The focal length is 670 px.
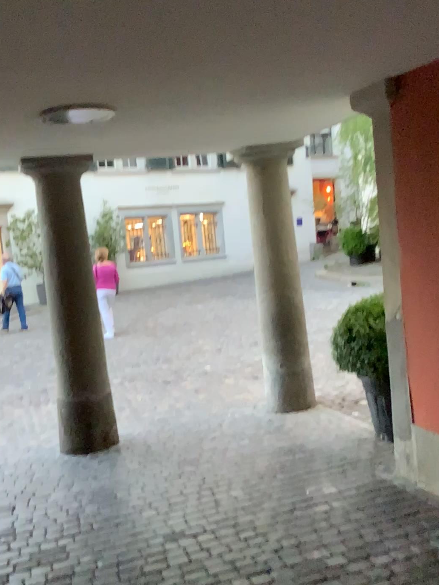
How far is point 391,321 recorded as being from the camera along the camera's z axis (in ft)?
12.5

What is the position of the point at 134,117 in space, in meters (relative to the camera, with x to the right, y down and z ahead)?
(-0.46, -0.95, 3.69)

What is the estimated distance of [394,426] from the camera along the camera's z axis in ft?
12.7

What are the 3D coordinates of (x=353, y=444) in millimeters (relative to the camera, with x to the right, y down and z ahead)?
(903, 1028, 4512)

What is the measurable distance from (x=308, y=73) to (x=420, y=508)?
2.18m

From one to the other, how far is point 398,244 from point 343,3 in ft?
5.44

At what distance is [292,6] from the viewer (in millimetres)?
2123

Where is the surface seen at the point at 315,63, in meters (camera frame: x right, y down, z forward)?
(0.40, -0.96, 2.87)

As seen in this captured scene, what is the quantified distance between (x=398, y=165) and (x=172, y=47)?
1506mm

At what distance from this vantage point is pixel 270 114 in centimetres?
410

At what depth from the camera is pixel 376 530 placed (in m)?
3.15

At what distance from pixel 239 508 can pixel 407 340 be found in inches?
51.1

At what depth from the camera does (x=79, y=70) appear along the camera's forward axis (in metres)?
2.62

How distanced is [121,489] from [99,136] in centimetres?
217

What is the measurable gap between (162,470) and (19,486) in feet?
3.06

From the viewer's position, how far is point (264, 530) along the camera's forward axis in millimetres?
3291

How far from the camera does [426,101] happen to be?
126 inches

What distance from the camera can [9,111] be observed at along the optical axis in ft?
10.6
